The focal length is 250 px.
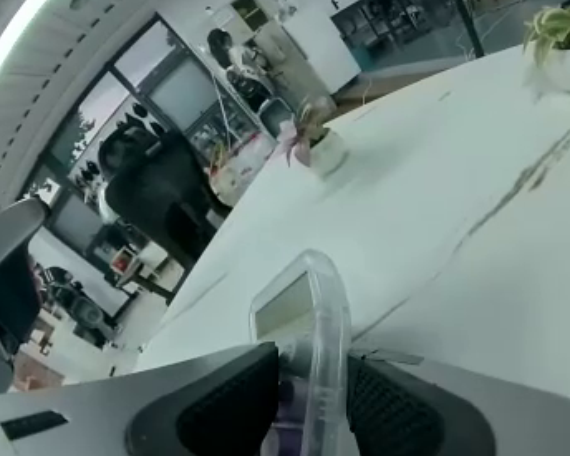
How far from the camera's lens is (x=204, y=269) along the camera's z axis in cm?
38.5

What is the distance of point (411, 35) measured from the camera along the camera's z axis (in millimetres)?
2399

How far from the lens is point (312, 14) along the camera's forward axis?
2281mm

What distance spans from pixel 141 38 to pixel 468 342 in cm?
402.5

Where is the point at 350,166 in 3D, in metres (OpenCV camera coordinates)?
(0.078, -0.074, 0.287)

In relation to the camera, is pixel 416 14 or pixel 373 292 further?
pixel 416 14

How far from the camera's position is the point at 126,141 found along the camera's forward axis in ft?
2.807

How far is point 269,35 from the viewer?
230.4 centimetres

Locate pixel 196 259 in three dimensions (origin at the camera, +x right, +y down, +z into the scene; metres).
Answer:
(-0.377, 0.133, 1.045)

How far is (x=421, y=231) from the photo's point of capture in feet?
0.519

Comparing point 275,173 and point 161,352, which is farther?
point 275,173

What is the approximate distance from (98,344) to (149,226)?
368.2cm

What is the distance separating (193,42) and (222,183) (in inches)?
66.47

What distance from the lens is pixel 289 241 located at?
0.273 meters

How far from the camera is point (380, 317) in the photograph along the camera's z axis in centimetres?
13.9

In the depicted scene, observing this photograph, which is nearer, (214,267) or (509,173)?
(509,173)

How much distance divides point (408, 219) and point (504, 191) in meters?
0.071
